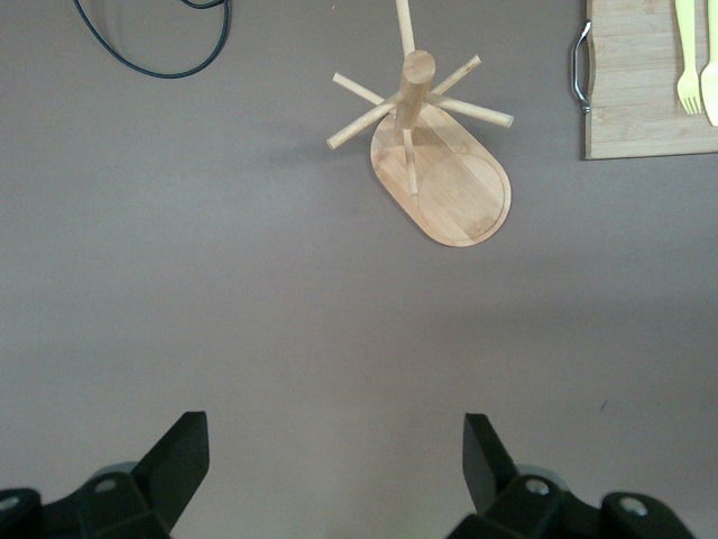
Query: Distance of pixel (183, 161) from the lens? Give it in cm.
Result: 62.3 cm.
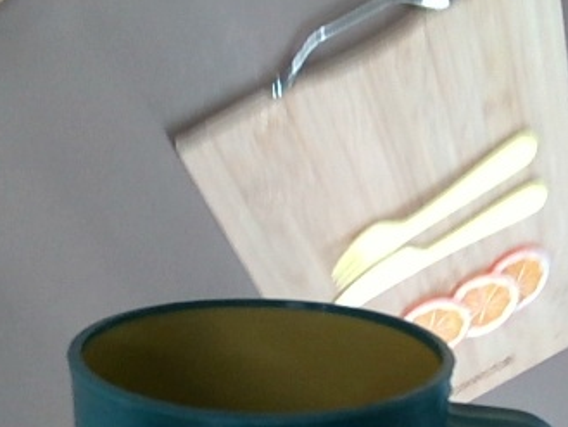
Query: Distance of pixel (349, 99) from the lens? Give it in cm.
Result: 39.4 cm.
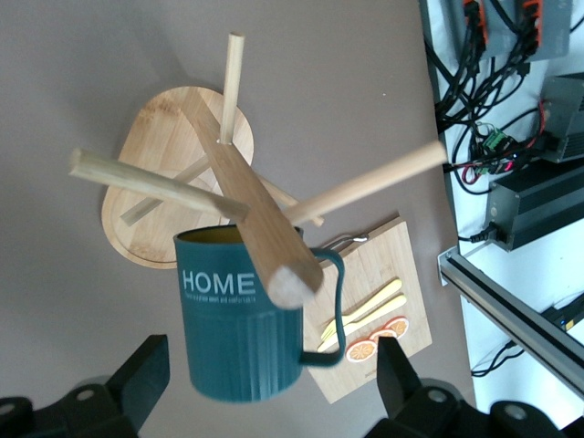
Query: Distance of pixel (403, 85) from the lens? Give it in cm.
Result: 44.1 cm.
